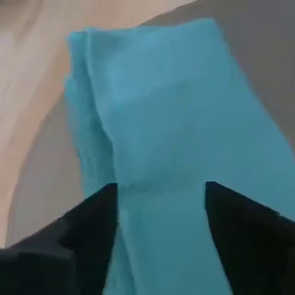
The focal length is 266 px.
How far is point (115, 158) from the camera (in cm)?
16.5
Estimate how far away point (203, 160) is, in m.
0.161
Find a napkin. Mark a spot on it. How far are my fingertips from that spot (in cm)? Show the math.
Where the fingertips would meet: at (162, 196), depth ≈ 11.0 cm
Napkin: at (185, 123), depth ≈ 17.0 cm
Ahead = object depth - fingertip depth = 17.0 - 11.0 = 6.0 cm
Right of the fingertips ≈ 2.0 cm
Down from the fingertips ≈ -3.6 cm
Distance = √(ahead² + right² + down²) = √(6.0² + 2.0² + (-3.6)²) = 7.3 cm
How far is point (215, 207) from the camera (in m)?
0.094
